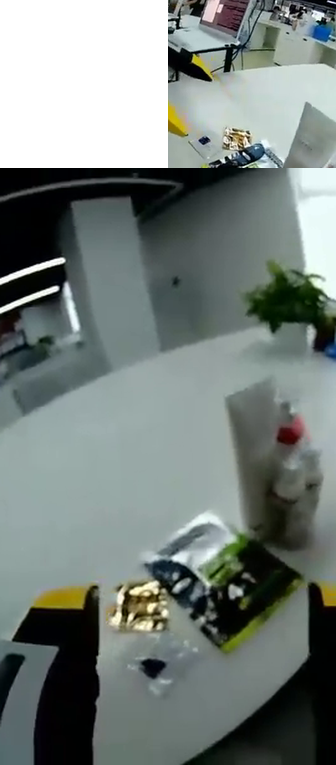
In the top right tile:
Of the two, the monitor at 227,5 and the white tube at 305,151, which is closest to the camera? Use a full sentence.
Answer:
Comparing how far the monitor at 227,5 and the white tube at 305,151 are from the camera, the nearer is the white tube.
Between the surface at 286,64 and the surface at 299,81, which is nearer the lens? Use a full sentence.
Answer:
Between the surface at 299,81 and the surface at 286,64, the lens is nearest to the surface at 299,81.
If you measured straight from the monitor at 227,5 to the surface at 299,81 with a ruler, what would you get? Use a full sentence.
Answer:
A straight line from the monitor at 227,5 to the surface at 299,81 would be 0.459 meters long.
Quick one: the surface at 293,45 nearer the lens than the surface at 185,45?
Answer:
No
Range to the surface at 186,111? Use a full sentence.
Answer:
Looking through the camera, the surface at 186,111 is about 0.428 meters away.
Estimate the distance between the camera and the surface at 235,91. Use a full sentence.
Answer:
The surface at 235,91 has a depth from the camera of 0.568 meters.
